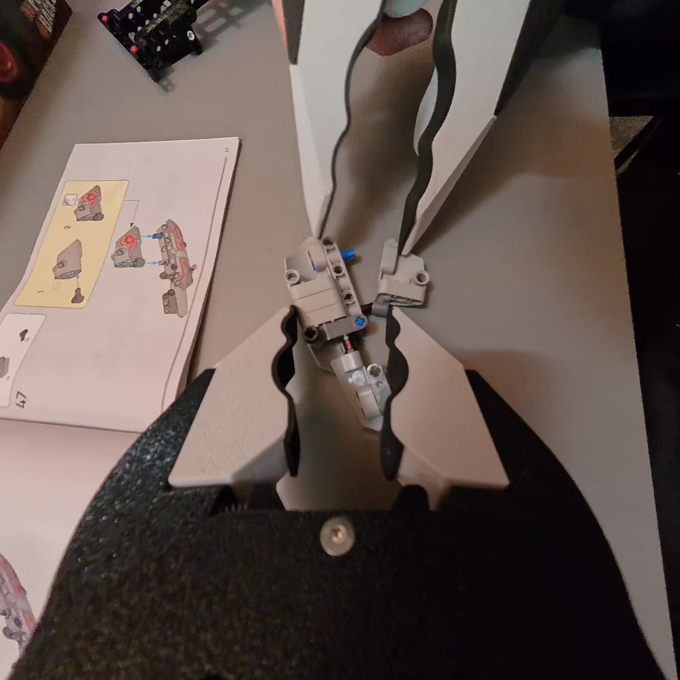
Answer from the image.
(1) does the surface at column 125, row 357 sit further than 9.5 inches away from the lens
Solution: Nope
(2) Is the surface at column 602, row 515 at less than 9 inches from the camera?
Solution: Yep
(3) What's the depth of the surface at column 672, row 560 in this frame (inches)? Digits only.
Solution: 5.1
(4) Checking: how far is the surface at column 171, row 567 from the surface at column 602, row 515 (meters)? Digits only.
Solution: 0.162
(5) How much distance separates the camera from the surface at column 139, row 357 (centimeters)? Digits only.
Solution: 15.7
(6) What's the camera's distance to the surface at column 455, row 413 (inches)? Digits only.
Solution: 3.1
